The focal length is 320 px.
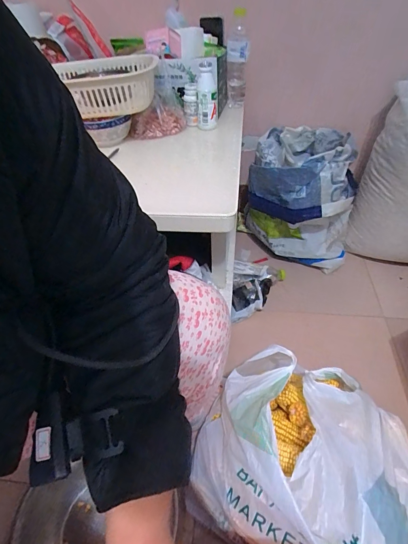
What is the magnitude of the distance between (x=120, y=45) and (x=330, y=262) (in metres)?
0.946

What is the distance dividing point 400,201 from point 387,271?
27.1 centimetres

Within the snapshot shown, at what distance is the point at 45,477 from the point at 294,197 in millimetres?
809

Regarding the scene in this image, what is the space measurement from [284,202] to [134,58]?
55.5 cm

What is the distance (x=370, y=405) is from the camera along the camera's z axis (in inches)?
23.95

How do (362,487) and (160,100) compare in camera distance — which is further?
(160,100)

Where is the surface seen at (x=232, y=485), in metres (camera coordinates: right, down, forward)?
(0.048, 0.353, 0.527)

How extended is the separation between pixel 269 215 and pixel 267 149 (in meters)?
0.199

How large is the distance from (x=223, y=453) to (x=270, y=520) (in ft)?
0.382

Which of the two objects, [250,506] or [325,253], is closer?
[250,506]

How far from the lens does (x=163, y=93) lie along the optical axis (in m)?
0.854

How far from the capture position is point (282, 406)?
26.63 inches

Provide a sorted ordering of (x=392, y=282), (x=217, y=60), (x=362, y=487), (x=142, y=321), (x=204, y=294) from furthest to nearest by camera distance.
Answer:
(x=392, y=282)
(x=217, y=60)
(x=362, y=487)
(x=204, y=294)
(x=142, y=321)

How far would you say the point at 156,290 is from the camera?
29.9 cm

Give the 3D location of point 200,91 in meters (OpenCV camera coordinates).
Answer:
(-0.010, -0.458, 0.809)

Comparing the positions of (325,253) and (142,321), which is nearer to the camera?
(142,321)

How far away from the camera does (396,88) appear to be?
0.868 metres

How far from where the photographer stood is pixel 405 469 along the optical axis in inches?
21.31

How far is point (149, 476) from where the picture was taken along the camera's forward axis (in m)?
0.245

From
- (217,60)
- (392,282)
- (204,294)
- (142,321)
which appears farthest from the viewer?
(392,282)

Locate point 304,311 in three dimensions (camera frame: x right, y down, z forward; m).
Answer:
(0.305, 0.119, 0.970)

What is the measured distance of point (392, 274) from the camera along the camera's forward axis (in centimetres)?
104.9

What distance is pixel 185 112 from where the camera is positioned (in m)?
0.868
